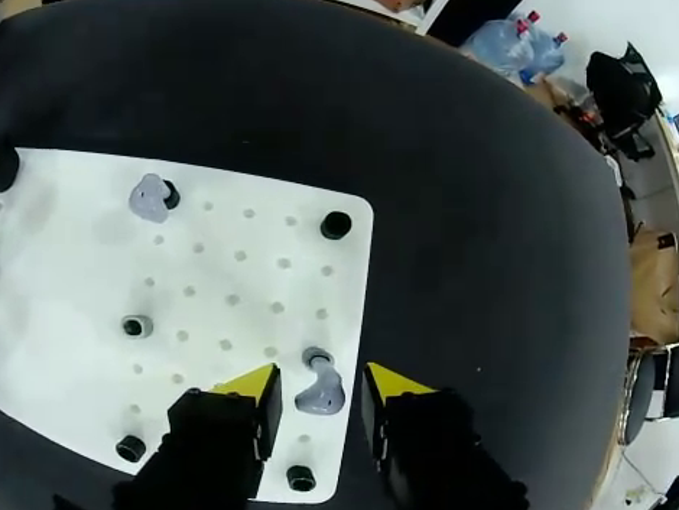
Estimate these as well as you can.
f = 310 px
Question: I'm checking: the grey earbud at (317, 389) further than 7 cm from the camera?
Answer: yes

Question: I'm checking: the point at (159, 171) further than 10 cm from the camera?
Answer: yes

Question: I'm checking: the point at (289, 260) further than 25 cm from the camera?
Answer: no

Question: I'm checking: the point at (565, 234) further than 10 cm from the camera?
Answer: yes

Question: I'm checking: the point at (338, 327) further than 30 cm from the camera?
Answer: no

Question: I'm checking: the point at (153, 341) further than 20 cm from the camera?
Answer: no

